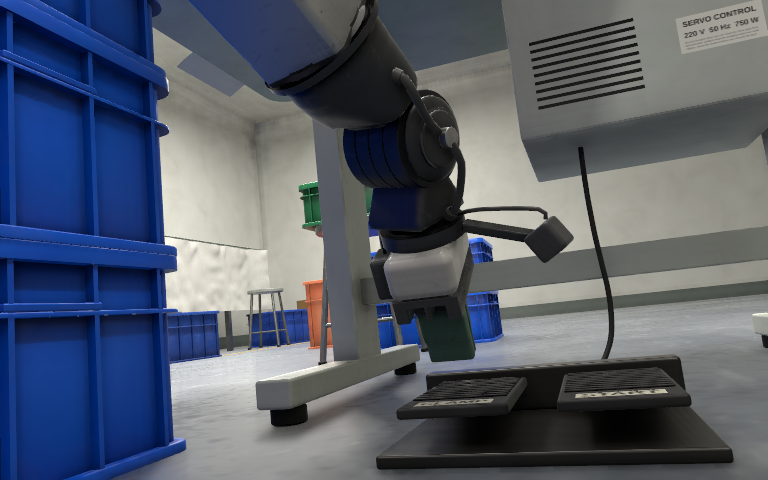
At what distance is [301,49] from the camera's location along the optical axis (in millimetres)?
349

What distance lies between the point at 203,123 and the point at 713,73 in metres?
6.028

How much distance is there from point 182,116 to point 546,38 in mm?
5618

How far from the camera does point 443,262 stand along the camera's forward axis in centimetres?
42.5

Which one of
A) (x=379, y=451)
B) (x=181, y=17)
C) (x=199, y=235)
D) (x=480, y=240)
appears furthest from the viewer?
(x=199, y=235)

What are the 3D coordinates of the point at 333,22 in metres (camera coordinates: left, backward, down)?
(0.030, -0.343, -0.129)

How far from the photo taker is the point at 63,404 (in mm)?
560

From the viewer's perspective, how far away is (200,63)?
134.6cm

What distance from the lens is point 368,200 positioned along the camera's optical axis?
76.34 inches

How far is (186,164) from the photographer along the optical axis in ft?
19.095

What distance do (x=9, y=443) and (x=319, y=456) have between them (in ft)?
0.901

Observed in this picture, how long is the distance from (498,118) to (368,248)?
17.681 ft

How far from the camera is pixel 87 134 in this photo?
625mm

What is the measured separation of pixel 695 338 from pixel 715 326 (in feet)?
1.408

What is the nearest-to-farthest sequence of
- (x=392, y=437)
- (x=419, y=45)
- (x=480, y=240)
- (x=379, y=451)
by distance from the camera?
(x=379, y=451), (x=392, y=437), (x=419, y=45), (x=480, y=240)

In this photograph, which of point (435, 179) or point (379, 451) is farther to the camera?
point (379, 451)

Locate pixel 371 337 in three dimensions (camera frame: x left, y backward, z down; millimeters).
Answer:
(24, -1093, 184)

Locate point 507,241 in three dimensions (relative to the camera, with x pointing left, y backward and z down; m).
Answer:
(-1.294, -6.062, 0.016)

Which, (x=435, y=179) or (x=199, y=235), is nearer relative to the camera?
(x=435, y=179)

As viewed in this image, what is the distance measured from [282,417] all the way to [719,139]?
2.634 ft

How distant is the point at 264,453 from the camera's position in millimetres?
629

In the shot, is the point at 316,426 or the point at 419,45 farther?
the point at 419,45

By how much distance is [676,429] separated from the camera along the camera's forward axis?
49.4 centimetres
